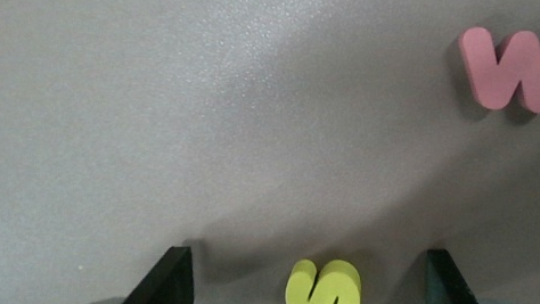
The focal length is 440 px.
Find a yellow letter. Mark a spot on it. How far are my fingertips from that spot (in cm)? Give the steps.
Where the fingertips would meet: at (308, 259), depth ≈ 16.4 cm
Yellow letter: at (311, 301), depth ≈ 14.4 cm
Ahead = object depth − fingertip depth = 14.4 − 16.4 = -2.0 cm
Right of the fingertips ≈ 0.2 cm
Down from the fingertips ≈ 0.6 cm
Total distance = √(ahead² + right² + down²) = √((-2.0)² + 0.2² + 0.6²) = 2.1 cm
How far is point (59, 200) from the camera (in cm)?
15.6
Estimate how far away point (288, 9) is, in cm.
14.3
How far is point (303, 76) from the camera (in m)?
0.144
